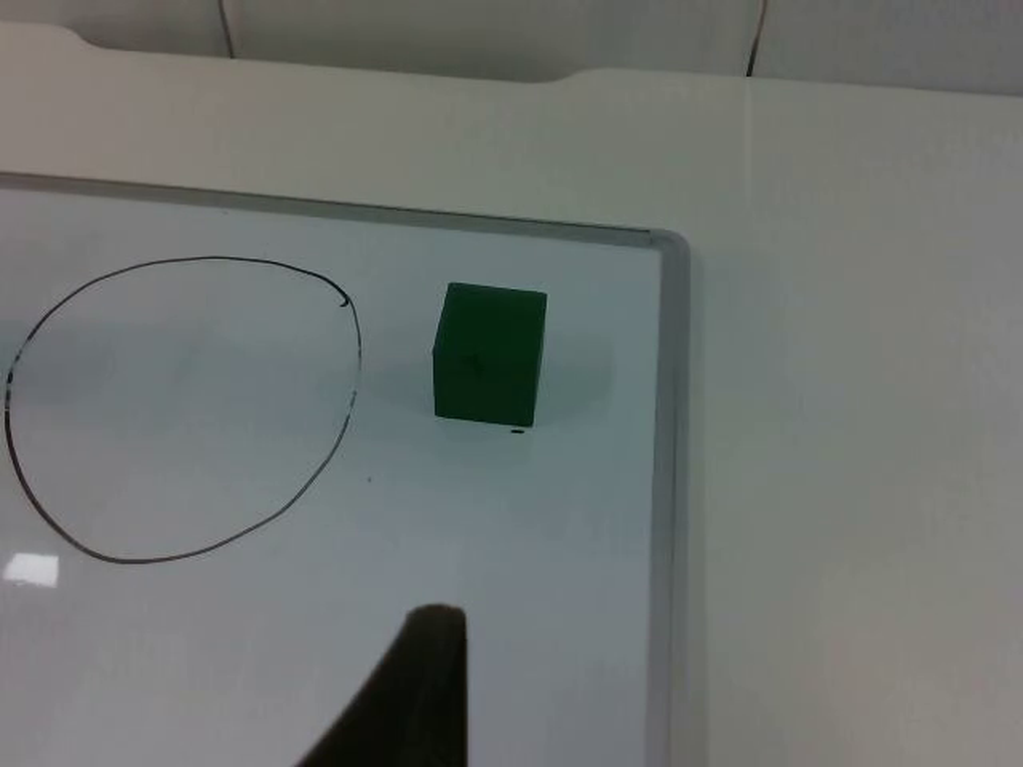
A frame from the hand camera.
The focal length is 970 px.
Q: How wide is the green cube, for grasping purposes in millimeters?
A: 50
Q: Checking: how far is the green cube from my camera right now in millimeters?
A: 446
